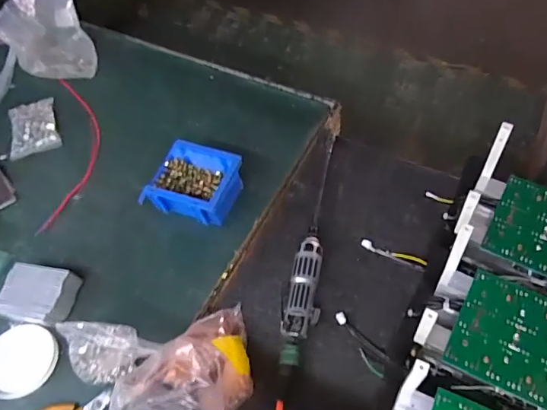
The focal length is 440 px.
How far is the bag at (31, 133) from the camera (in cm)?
83.4
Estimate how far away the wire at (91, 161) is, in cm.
81.7
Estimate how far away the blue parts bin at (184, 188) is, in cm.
72.5
